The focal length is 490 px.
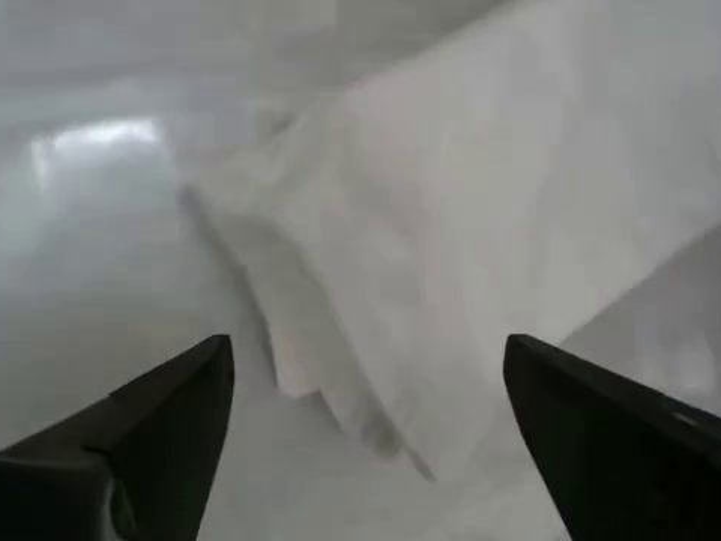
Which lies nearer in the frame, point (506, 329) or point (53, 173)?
point (53, 173)

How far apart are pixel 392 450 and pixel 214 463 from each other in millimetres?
126

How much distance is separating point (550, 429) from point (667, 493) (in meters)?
0.03

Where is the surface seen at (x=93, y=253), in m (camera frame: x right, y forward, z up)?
(-0.081, 0.141, 0.005)

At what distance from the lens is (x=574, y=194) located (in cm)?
25.5

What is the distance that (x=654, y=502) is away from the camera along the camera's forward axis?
0.07 m

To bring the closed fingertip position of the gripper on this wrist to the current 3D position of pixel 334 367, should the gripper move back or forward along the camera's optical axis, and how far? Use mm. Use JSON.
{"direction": "forward", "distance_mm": 76}

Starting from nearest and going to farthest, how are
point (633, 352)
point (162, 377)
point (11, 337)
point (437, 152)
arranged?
point (162, 377) < point (11, 337) < point (437, 152) < point (633, 352)

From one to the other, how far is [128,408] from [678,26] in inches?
13.81

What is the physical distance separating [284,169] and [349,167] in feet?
0.08

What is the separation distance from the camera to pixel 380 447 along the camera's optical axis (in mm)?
200

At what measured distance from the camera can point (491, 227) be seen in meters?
0.22

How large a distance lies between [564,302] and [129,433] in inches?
9.27

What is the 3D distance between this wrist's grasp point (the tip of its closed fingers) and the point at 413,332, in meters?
0.10

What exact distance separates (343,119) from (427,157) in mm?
40

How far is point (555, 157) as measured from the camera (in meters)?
0.24

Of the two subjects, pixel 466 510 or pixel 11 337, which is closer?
pixel 11 337

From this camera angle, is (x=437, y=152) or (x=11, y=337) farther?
(x=437, y=152)

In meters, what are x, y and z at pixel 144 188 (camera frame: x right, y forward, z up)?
(-0.068, 0.148, 0.026)

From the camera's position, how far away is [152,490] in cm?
6.6

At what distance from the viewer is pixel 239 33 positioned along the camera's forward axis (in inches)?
6.25

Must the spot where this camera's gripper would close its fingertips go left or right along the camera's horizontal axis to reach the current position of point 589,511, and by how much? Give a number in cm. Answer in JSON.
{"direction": "right", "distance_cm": 3.5}

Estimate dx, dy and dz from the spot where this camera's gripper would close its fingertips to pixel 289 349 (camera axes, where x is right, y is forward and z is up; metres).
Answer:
(-0.028, 0.067, -0.009)

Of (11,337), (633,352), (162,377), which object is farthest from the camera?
(633,352)

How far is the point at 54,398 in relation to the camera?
137 mm

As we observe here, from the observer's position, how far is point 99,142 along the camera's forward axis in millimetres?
140

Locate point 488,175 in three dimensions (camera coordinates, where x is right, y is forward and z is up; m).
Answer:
(0.056, 0.220, 0.042)
